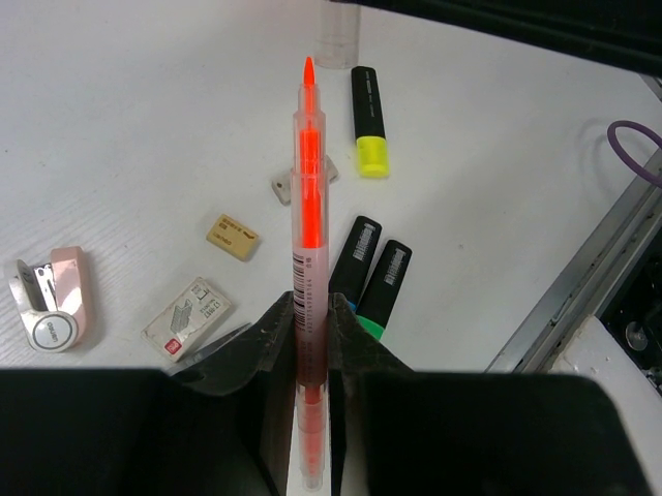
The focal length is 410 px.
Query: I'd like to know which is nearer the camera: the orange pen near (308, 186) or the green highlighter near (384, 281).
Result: The orange pen.
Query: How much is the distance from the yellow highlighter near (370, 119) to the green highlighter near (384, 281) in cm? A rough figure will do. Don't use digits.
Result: Fourteen centimetres.
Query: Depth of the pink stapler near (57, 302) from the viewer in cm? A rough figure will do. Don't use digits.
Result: Twenty-five centimetres.
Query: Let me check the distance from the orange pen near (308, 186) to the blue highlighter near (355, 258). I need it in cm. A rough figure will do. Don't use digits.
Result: Twenty-three centimetres.
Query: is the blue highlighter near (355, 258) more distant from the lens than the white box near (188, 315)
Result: Yes.
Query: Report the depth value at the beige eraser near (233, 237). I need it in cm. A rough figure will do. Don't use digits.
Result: Thirty centimetres.
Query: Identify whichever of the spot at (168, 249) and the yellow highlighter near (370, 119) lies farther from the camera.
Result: The yellow highlighter near (370, 119).
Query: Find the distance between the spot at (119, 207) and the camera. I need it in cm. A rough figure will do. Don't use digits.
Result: Twenty-nine centimetres.
